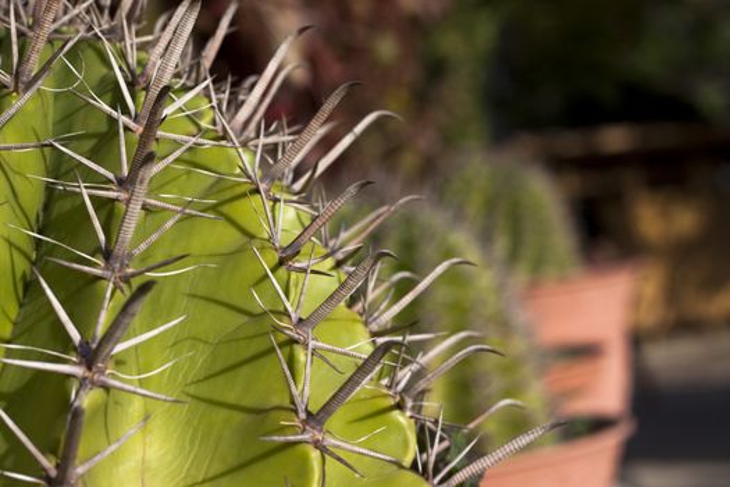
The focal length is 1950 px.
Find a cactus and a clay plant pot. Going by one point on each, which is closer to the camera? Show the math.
Cactus: pixel (470, 322), depth ≈ 180.5 cm
Clay plant pot: pixel (587, 327), depth ≈ 230.1 cm
Depths: 180.5 < 230.1
Closer to the camera: cactus
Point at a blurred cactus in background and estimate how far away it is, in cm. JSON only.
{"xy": [515, 214], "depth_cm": 260.5}
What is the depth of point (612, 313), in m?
2.370
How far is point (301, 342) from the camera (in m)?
1.166
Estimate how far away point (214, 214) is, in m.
1.192
